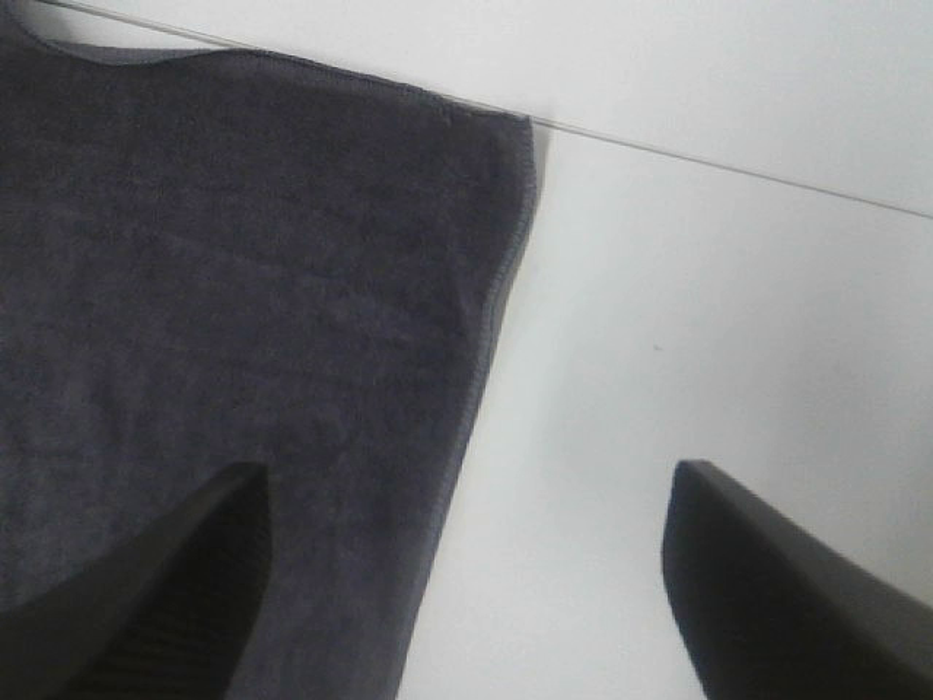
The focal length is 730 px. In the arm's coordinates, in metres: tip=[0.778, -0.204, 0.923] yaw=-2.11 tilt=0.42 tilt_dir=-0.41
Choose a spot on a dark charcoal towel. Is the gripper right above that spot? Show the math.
Dark charcoal towel: at (260, 248)
Spot straight below the gripper: (482, 419)
Offset right in the image ≈ -0.106 m
Offset up in the image ≈ 0.080 m
Image right, in the arm's axes = (cos(yaw), sin(yaw)) = (cos(-2.11), sin(-2.11)) = (-0.513, -0.858)
Image up, in the arm's axes = (-sin(yaw), cos(yaw)) = (0.858, -0.513)
Move = offset right × image right + offset up × image up = -0.106 × (-0.513, -0.858) + 0.080 × (0.858, -0.513) = (0.123, 0.050) m
New position = tip + move = (0.778, -0.204) + (0.123, 0.050) = (0.901, -0.154) m
Distance to move = √(0.123² + 0.050²) = 0.133 m
Lined up (within 0.02 m)? 0.133 ≥ 0.02, so no
